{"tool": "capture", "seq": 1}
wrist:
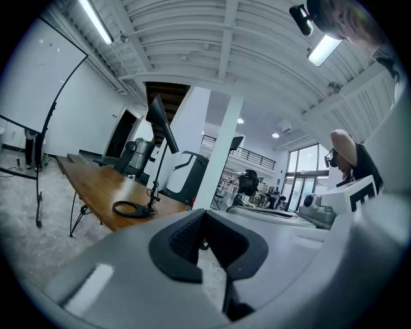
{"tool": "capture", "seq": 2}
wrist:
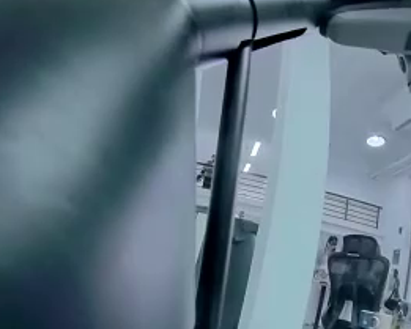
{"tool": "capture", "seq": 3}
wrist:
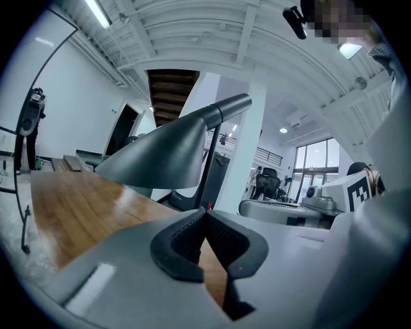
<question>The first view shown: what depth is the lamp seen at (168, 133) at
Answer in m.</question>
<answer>Around 0.49 metres.</answer>
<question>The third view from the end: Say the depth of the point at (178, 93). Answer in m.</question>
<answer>Around 2.18 metres.</answer>
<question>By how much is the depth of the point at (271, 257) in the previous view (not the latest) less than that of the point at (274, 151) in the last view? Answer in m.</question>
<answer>5.94 metres.</answer>
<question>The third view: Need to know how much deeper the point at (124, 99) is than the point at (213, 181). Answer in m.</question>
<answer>Around 1.09 metres.</answer>
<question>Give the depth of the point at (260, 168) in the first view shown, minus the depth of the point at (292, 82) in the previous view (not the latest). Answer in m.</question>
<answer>5.97 metres.</answer>
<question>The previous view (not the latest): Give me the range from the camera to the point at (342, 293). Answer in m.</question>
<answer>Around 1.59 metres.</answer>
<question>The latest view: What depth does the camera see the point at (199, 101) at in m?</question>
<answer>Around 1.64 metres.</answer>
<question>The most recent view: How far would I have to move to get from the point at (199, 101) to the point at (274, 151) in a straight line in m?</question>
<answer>Around 7.64 metres.</answer>
